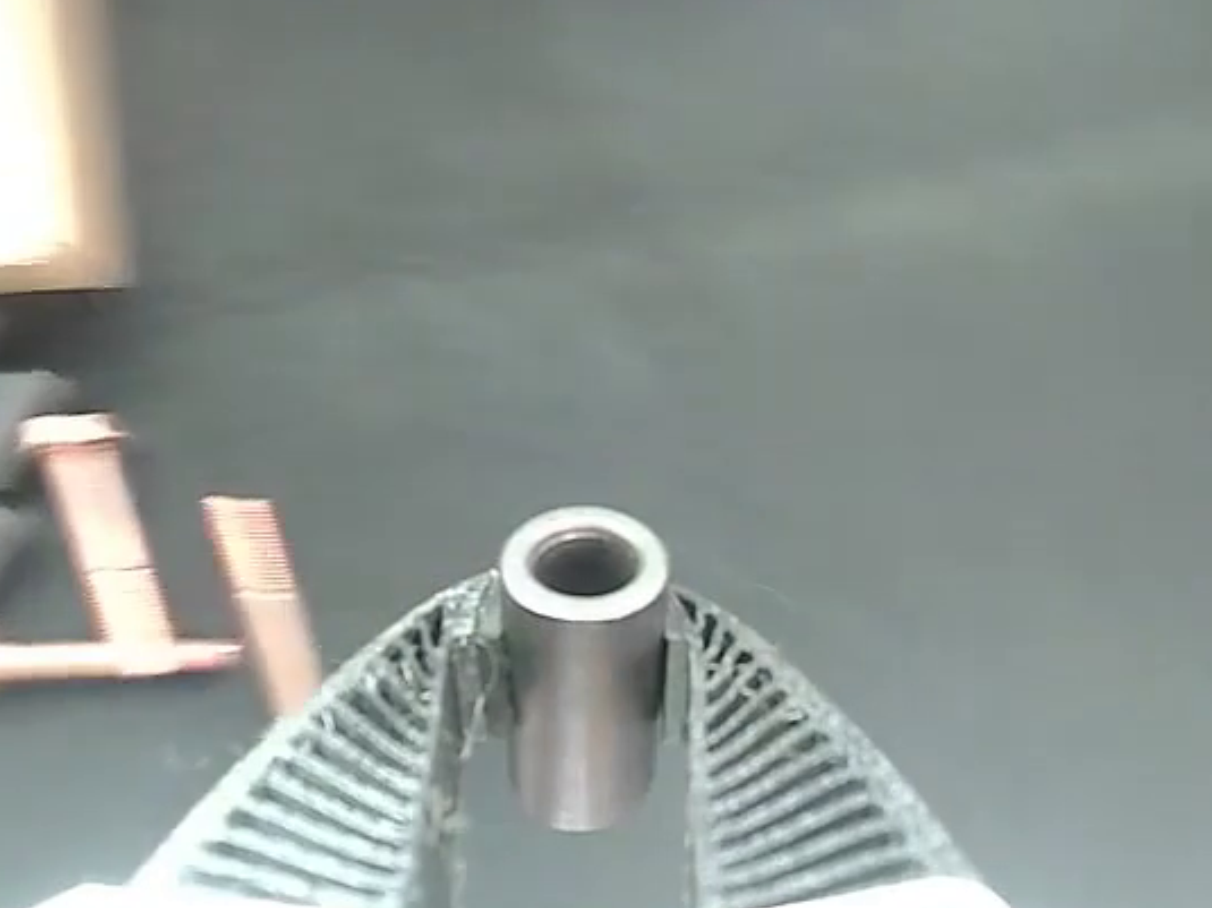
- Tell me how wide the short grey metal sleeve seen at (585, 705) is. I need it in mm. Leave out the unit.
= 19
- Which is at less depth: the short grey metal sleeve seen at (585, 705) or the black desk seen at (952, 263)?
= short grey metal sleeve
